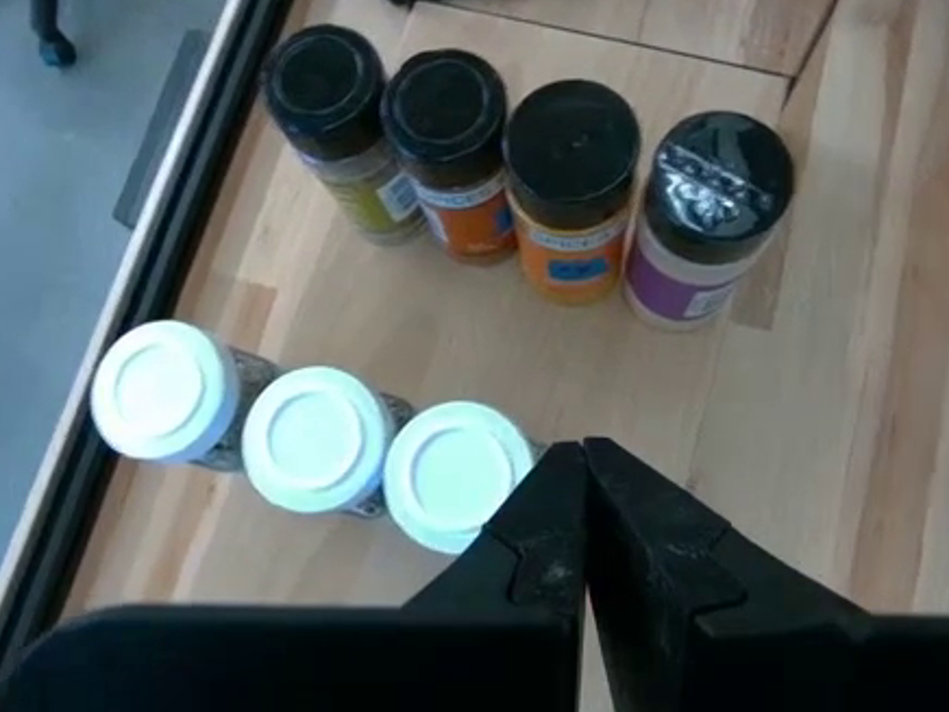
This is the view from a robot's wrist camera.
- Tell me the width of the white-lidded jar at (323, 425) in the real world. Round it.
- 4 cm or so.
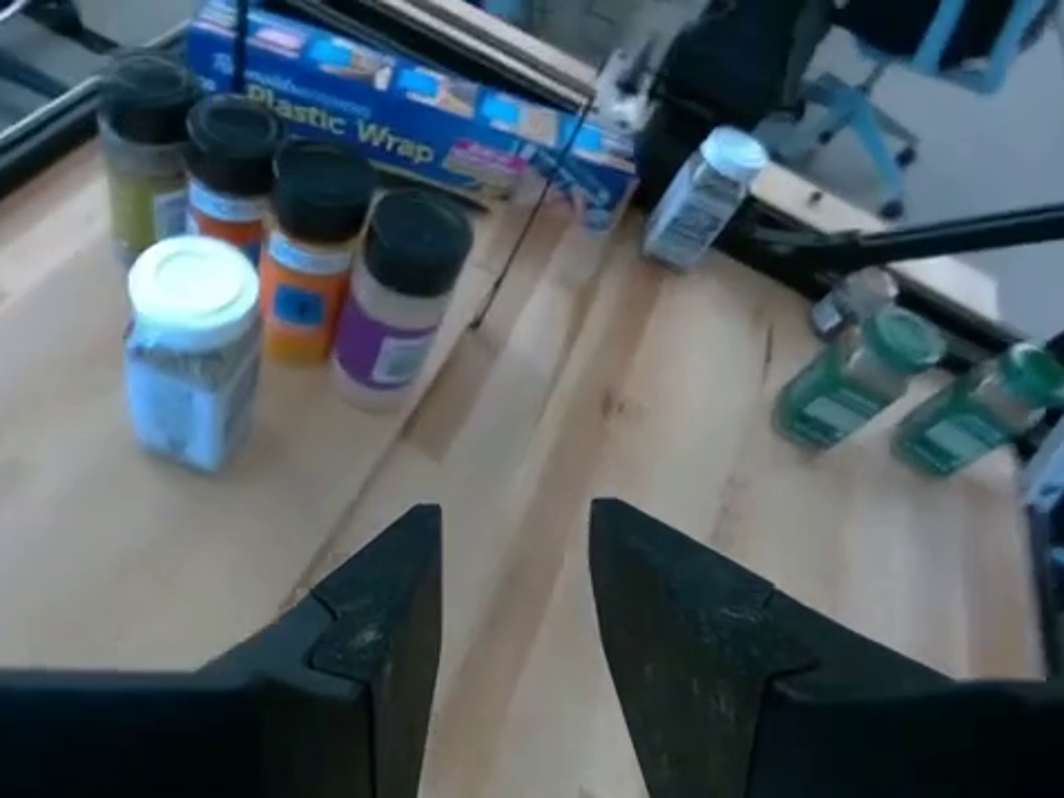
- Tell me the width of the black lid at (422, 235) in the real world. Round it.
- 4 cm or so.
